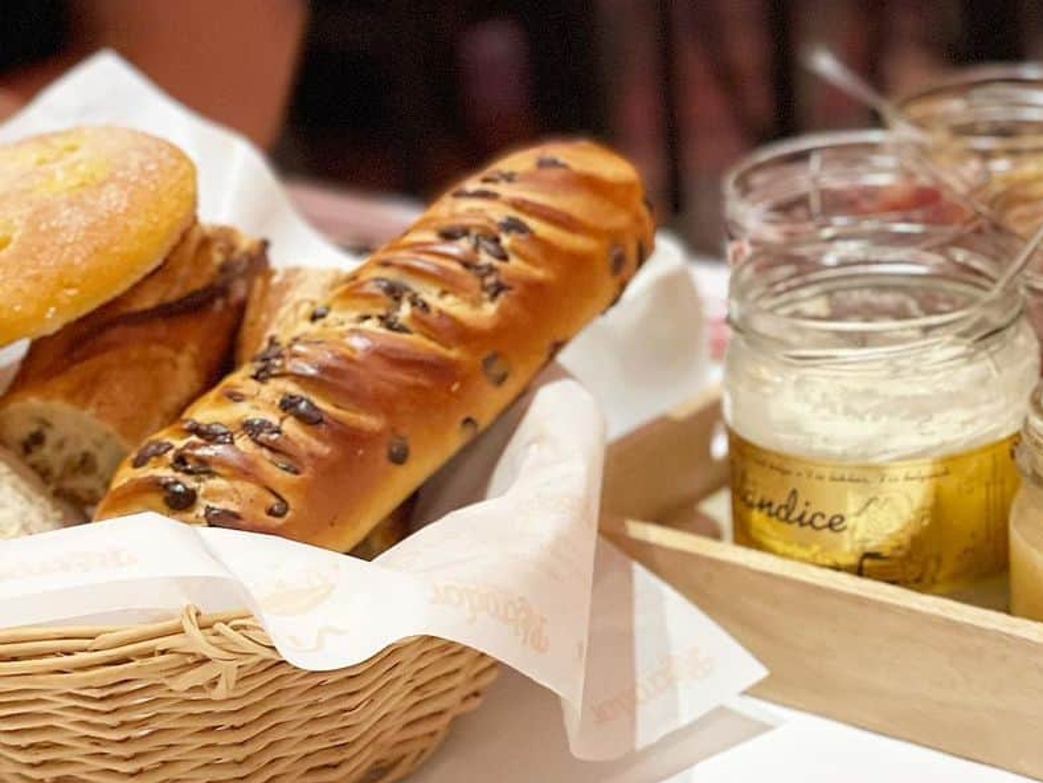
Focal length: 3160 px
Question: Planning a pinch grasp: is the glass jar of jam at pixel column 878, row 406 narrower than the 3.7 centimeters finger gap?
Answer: Nope

